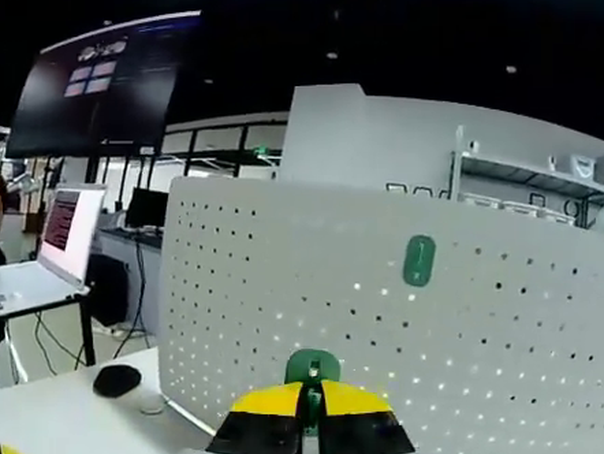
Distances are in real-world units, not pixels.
Can you estimate how far pixel (160, 446) is from pixel (369, 207)? Spell it out.
Forty-two centimetres.

Say which is more distant from the camera: pixel (160, 446) or pixel (433, 317).
Pixel (160, 446).

I want to know how far pixel (339, 105) is from the camera. Spell it out.
Two hundred eighty-eight centimetres.

Pixel (526, 327) is how far from pixel (403, 168)? Spell it out.
Two hundred sixty-three centimetres.

Calculate the distance from pixel (433, 317) to pixel (339, 105). Spell it out.
Three hundred centimetres.

what is distance of pixel (369, 207) to the camera
Spell it out.
Twenty-six centimetres.

I'd like to know which is nearer the camera: pixel (526, 327) or pixel (403, 168).
Pixel (526, 327).

